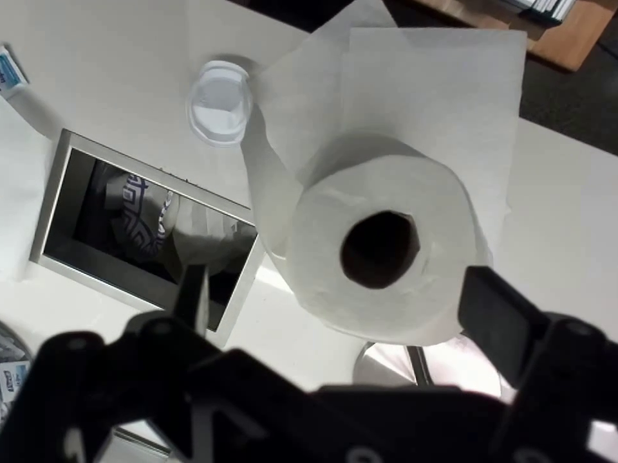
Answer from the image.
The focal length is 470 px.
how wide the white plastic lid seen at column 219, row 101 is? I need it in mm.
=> 71 mm
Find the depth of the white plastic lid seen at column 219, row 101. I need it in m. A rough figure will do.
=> 0.52 m
